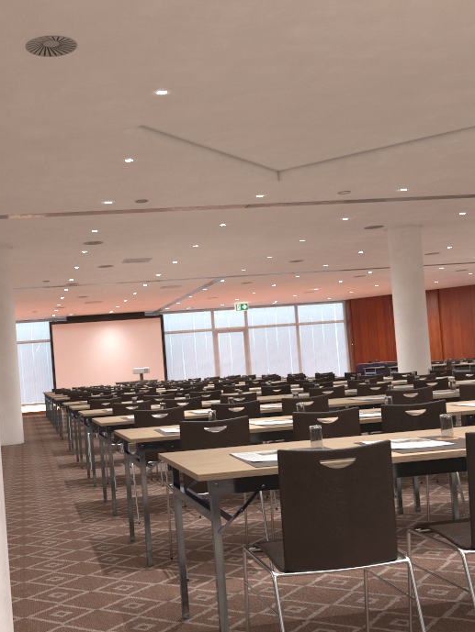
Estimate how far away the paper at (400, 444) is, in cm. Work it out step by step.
Opposite edges: (359, 443), (453, 444)
True span: about 43.5 cm
Apparent span = sqrt((453 - 359)^2 + (444 - 443)^2) = 94 px
Focal length: about 810 px
Depth = focal length * true span / apparent span = 810 * 43.5 / 94 = 374.8 cm
